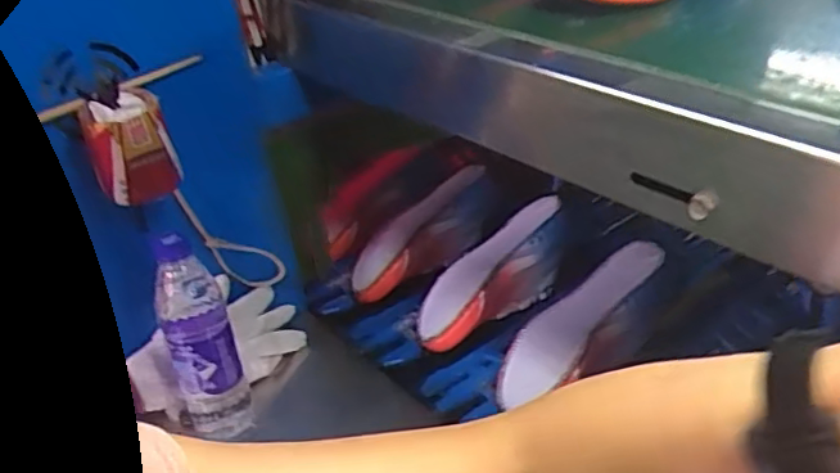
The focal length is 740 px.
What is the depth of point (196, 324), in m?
0.70
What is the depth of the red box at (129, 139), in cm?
68.0
